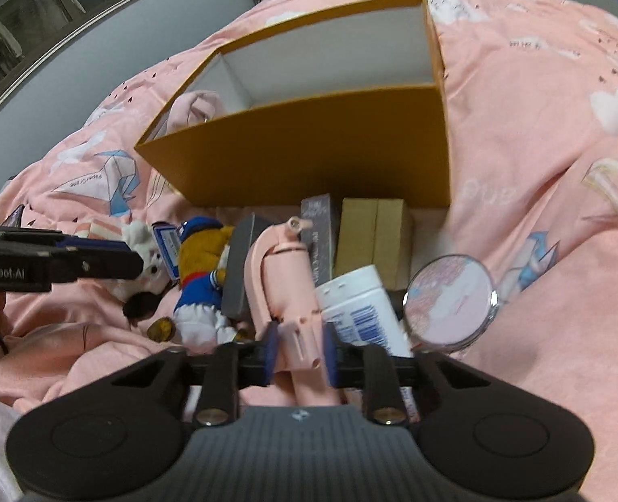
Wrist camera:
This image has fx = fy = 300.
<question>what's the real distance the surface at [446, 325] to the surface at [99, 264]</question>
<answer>They're about 22.5 cm apart.</answer>
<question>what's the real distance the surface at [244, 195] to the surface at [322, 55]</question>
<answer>They're about 22.3 cm apart.</answer>
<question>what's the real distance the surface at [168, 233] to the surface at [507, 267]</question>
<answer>They're about 31.1 cm apart.</answer>
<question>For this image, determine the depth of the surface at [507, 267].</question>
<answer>I'd say 18.4 cm.</answer>
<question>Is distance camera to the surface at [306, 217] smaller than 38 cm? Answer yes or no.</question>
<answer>Yes.</answer>
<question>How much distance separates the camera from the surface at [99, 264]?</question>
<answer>It's roughly 14.9 cm from the lens.</answer>
